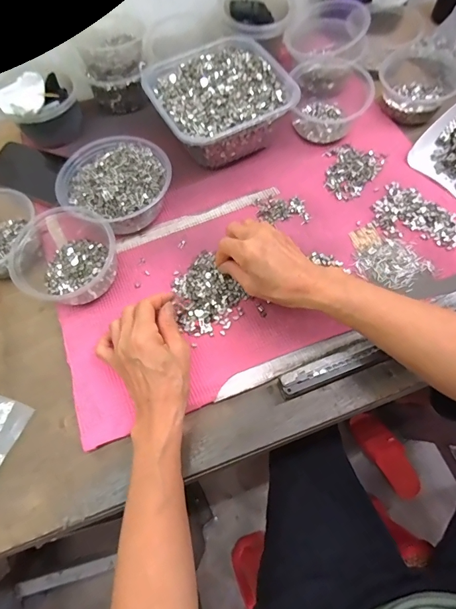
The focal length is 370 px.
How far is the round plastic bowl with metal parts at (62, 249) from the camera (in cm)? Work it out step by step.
Edges: (7, 257), (117, 257)
True span ≈ 12.8 cm
Span in pixels = 117 - 7 = 110 px
Distance = focal length × true span / span in pixels = 370 × 12.8 / 110 = 43.1 cm
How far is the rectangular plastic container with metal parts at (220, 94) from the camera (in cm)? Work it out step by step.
Edges: (193, 49), (261, 149)
True span ≈ 17.0 cm
Span in pixels = √((261 - 193)² + (149 - 49)²) = 121 px
Distance = focal length × true span / span in pixels = 370 × 17.0 / 121 = 52.0 cm
